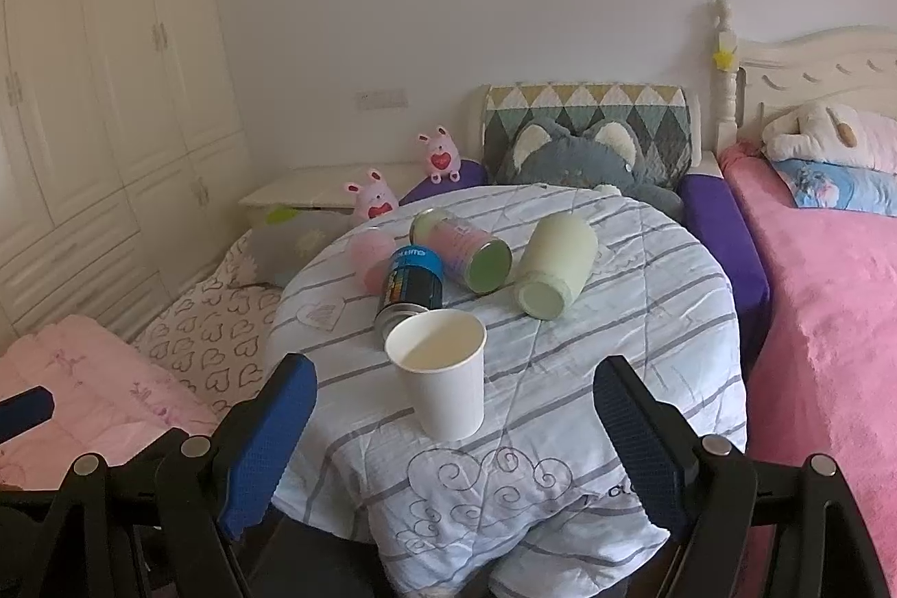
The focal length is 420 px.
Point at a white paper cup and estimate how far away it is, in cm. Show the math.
Location: (435, 351)
Edges: (398, 375), (483, 375)
Size in pixels = 483 - 398 = 85 px
Physical size ≈ 5.9 cm
Depth = focal length * physical size / size in pixels = 420 * 5.9 / 85 = 29.2 cm
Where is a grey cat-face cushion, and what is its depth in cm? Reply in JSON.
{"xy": [546, 153], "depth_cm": 116.6}
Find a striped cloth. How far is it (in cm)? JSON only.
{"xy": [527, 506], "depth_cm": 28.5}
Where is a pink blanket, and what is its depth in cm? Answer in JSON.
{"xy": [116, 401], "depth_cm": 63.3}
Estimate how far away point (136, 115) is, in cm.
146.2
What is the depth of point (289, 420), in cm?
9.3
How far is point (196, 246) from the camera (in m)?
1.883
